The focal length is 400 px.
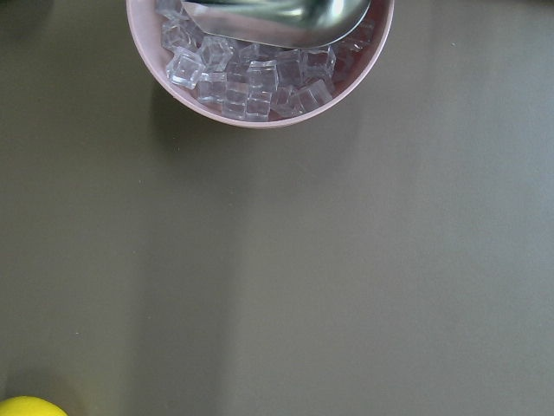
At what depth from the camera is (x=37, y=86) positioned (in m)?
0.393

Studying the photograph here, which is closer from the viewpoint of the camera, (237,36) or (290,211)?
(237,36)

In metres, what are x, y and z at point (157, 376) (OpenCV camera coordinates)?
(-0.115, 0.162, 0.382)

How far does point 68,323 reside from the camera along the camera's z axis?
0.385m

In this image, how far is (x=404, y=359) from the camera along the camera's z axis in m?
0.379

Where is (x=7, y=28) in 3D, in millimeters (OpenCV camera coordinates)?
(-269, -178, 396)

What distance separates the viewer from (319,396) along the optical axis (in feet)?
1.243

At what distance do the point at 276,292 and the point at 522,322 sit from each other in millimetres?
235

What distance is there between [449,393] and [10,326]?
42.5cm

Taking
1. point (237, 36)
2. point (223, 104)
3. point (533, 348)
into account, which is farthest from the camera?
point (533, 348)

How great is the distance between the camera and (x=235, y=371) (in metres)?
0.381

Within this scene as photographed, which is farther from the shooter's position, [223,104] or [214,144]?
[214,144]

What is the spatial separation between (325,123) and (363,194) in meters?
0.078

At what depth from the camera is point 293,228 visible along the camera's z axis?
0.385 meters

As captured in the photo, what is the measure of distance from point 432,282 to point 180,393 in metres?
0.262

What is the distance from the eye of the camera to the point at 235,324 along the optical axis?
382 millimetres

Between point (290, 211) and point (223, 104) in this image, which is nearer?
point (223, 104)

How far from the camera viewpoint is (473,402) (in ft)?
1.235

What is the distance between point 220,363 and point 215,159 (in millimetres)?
196

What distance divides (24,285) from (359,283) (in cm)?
32.3

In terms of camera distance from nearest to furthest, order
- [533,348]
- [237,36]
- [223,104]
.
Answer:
1. [237,36]
2. [223,104]
3. [533,348]

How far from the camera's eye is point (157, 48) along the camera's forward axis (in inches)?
12.90

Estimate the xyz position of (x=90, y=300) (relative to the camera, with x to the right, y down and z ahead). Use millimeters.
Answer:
(-181, 90, 385)
